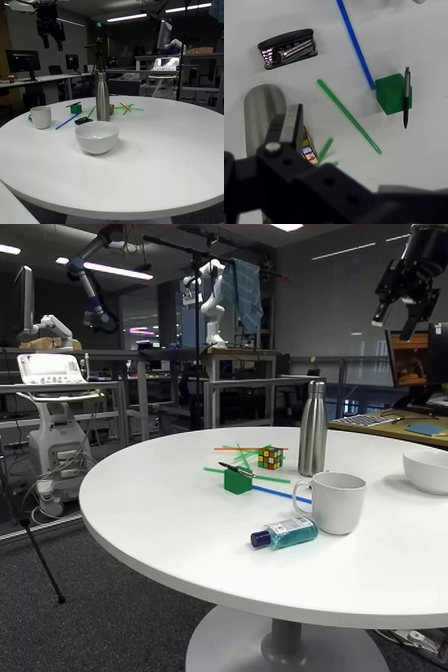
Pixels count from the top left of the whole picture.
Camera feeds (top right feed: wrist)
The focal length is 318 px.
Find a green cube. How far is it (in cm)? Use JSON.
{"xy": [391, 93], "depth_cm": 56.3}
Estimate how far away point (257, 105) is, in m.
0.491
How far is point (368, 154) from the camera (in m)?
0.693
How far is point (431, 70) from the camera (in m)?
0.607
